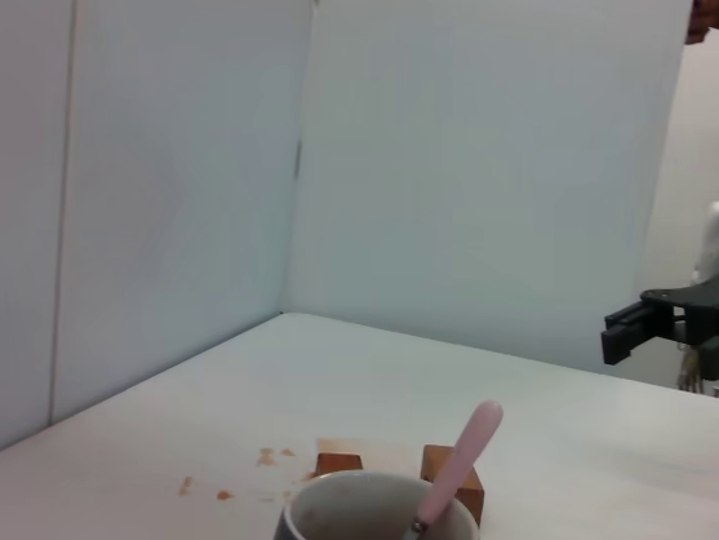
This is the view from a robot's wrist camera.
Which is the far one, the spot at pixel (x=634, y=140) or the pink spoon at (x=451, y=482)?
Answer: spot at pixel (x=634, y=140)
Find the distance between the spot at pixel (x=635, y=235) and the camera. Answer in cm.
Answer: 85.5
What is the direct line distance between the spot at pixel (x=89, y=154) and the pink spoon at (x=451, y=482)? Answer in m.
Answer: 0.365
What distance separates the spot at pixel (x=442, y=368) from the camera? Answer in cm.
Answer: 80.1
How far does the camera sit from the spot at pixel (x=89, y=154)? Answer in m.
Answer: 0.562
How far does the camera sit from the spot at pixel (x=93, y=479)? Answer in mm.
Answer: 501
